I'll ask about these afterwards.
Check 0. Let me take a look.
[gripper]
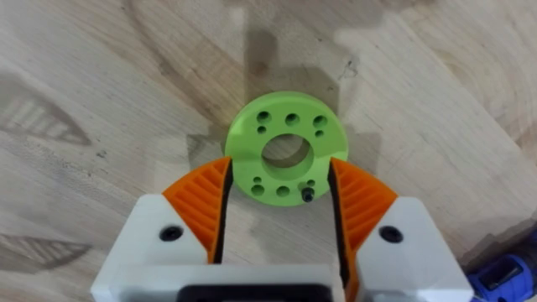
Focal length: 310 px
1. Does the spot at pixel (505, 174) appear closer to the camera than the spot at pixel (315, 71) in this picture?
No
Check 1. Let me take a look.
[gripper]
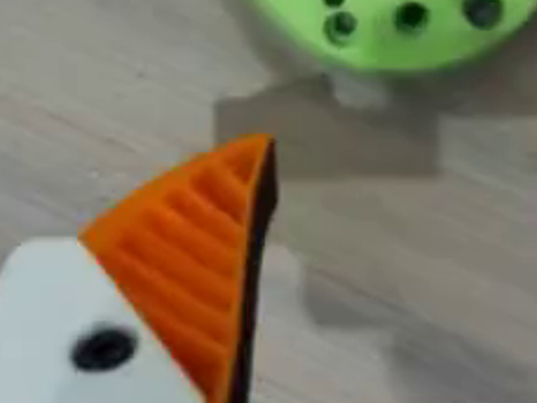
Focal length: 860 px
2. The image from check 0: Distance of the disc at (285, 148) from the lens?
About 23.4 centimeters.
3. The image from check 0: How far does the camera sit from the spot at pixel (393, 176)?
26.1 centimeters.
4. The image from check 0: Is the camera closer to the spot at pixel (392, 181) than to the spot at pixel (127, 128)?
No
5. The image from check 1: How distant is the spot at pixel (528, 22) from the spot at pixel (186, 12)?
It's about 9.8 centimeters.
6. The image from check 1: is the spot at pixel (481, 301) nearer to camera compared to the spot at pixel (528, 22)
No
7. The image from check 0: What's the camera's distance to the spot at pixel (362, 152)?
Looks like 24.6 centimeters.
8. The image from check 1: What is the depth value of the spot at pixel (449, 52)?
Estimated at 21.8 centimeters.
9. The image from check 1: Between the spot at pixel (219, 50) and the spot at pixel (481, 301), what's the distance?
approx 11.4 centimeters
